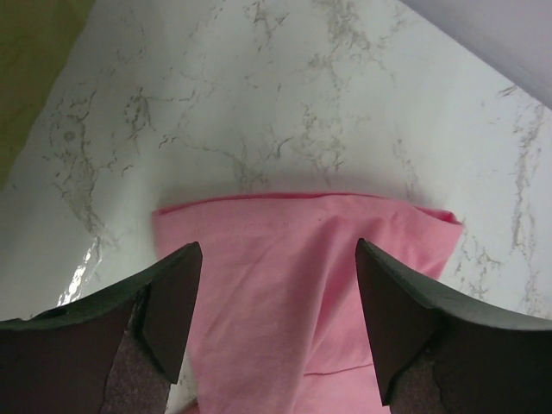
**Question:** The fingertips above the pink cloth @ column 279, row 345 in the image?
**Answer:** yes

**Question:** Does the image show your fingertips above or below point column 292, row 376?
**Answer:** above

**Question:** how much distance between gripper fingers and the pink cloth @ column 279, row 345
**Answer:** 78 mm

